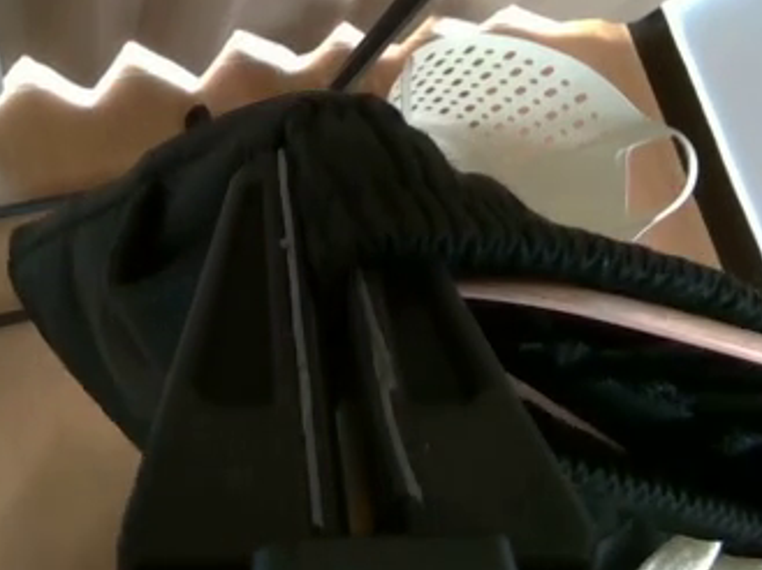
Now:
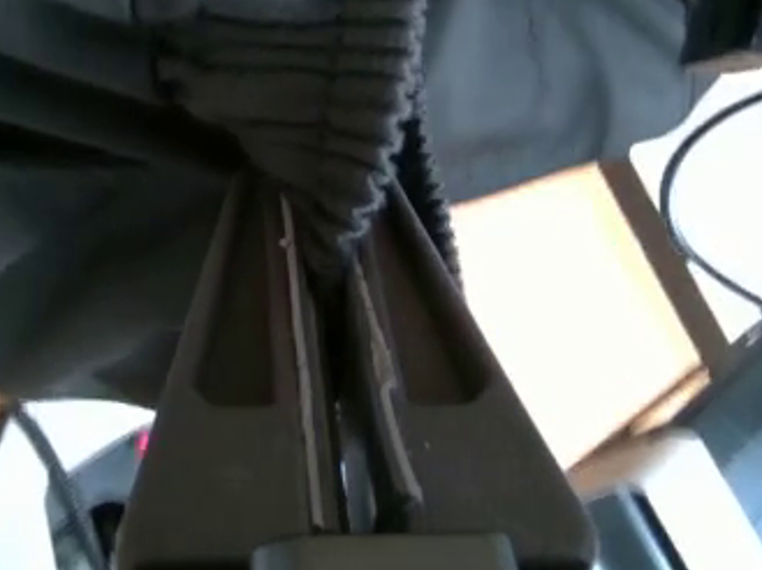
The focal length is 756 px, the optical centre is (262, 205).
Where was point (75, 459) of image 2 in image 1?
out of view
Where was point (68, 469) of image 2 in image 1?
out of view
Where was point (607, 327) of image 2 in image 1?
out of view
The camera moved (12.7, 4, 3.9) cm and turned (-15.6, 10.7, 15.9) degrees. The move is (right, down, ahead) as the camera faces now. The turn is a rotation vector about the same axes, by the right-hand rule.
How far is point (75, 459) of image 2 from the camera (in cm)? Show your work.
Match in image 1: out of view, so can't triangulate
Estimated depth ≈ 88.0 cm
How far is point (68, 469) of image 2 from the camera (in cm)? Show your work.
Match in image 1: out of view, so can't triangulate
Estimated depth ≈ 87.3 cm
